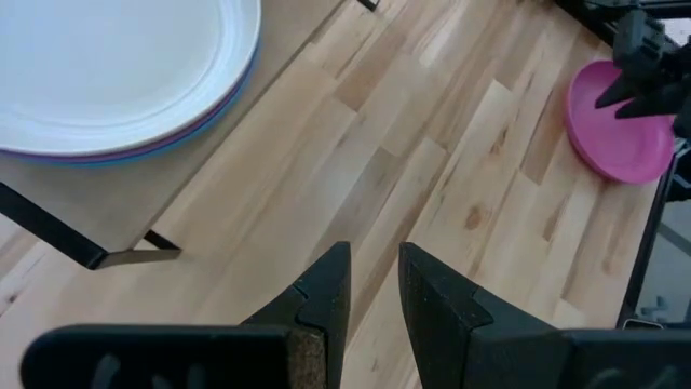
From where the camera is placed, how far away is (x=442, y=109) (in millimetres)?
469

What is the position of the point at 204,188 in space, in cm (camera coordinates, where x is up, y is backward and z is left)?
(1.0, -37.1, 15.2)

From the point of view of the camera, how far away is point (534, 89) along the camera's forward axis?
0.519 metres

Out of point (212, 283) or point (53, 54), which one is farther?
point (212, 283)

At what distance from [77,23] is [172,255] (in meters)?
0.204

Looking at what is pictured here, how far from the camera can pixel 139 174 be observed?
0.221m

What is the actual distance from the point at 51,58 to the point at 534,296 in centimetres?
52.5

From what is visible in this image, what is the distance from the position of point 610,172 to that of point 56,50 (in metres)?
0.626

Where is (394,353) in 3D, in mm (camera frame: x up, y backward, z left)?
(-174, -387, -52)

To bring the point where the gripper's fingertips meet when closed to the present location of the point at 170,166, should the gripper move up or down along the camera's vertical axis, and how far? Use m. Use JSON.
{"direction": "up", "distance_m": 0.039}

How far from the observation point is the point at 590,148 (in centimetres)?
51.1

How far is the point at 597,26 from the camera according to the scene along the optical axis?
0.569m

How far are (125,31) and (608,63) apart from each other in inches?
24.91

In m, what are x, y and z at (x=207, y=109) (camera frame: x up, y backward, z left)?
(0.050, -0.197, 0.079)

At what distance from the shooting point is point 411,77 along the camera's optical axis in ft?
1.533

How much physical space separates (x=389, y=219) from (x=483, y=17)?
1.148ft

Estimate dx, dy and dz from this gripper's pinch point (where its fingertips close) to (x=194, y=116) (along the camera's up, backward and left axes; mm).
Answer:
(64, -83, 95)

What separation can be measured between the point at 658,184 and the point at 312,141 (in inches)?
21.64

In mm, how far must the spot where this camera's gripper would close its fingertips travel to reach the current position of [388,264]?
305

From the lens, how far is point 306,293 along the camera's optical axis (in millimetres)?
70

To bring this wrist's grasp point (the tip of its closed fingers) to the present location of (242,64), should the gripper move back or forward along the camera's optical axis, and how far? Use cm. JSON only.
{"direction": "forward", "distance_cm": 9.6}

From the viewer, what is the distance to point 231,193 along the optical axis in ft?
1.236

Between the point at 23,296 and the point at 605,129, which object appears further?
the point at 605,129

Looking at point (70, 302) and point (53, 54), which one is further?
point (70, 302)

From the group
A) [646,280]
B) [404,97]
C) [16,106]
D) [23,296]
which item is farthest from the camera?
[646,280]

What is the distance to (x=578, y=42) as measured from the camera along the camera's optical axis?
563 millimetres

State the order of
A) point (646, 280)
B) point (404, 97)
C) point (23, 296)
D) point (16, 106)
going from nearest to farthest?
1. point (16, 106)
2. point (23, 296)
3. point (404, 97)
4. point (646, 280)
